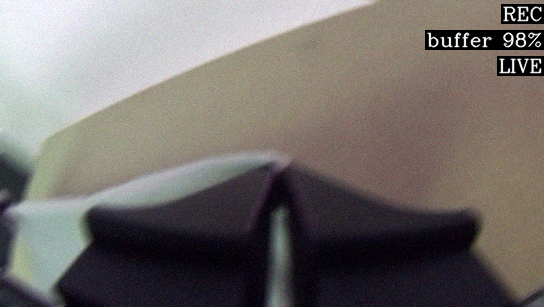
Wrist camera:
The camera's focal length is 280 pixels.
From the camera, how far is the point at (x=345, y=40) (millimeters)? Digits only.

259

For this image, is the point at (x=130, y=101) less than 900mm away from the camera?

yep

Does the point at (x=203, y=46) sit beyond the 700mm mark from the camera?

nope

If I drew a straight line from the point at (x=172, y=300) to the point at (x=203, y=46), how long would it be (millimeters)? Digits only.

388

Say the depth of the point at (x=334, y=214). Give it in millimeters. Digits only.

54

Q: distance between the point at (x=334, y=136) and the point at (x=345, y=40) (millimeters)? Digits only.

110

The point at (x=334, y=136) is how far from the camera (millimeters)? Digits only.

222

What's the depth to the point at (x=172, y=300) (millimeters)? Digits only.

35

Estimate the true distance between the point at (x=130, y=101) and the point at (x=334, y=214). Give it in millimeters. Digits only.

466

